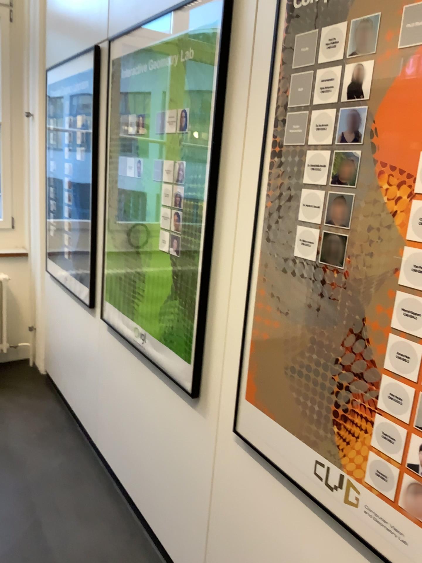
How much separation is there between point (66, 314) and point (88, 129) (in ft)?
3.99

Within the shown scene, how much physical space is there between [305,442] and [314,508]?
17cm

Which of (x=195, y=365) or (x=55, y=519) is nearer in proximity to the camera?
(x=195, y=365)

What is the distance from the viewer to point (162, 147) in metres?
1.75

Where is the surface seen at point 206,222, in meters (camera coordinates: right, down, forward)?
(-0.01, -0.17, 1.51)

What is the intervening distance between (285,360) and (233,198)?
505mm

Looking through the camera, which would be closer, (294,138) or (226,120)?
(294,138)

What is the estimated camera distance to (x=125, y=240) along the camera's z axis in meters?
2.12

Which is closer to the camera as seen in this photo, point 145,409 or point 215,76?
point 215,76

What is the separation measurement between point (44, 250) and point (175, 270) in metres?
2.05

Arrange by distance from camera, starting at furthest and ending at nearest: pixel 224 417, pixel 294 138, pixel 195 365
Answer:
pixel 195 365 > pixel 224 417 > pixel 294 138

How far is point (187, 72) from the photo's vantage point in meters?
1.58

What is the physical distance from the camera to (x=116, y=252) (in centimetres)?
220

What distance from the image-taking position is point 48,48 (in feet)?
9.91

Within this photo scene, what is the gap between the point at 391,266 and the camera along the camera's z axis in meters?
0.93

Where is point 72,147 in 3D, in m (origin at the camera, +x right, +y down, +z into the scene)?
(-0.78, -0.72, 2.67)

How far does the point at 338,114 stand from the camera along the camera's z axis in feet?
3.37

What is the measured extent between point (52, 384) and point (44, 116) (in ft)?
6.19

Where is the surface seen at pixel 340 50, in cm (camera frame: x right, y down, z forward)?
(28, -48, 101)

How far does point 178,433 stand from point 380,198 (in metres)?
1.25

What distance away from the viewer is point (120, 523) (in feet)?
7.05

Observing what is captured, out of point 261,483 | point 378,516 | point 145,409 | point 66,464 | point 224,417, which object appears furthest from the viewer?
point 66,464

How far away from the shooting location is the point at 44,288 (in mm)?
3518
